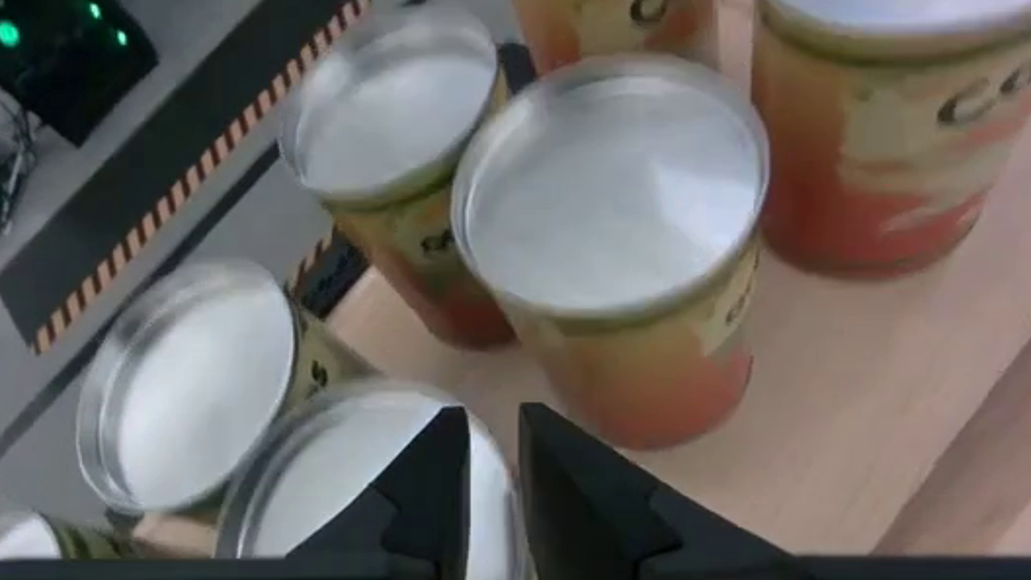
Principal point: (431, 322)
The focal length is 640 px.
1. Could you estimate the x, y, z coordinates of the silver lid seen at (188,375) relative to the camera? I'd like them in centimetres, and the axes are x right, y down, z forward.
-6.3, 1.4, 16.3
